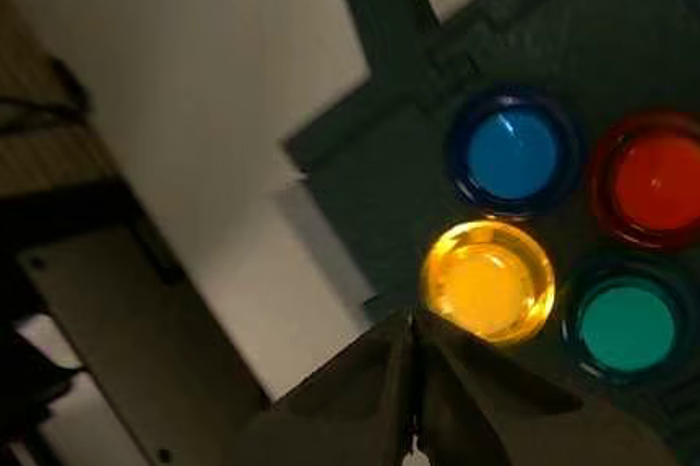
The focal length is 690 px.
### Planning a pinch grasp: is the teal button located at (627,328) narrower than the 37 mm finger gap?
Yes.

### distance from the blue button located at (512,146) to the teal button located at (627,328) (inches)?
Straight line: 2.0 in.

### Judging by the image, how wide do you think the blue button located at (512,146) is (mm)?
Close to 21 mm.

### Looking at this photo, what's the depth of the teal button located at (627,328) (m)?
Somewhere near 0.159 m.

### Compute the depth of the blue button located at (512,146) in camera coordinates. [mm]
I'd estimate 164 mm.

